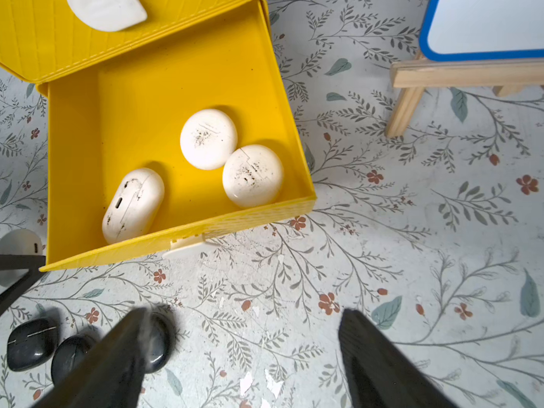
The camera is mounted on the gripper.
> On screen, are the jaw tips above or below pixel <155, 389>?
above
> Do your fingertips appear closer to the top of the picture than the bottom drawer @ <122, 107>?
no
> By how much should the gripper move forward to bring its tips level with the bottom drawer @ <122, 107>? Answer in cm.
about 20.2cm
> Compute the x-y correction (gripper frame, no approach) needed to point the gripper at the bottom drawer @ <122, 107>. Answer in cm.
12.8cm left; 2.6cm up
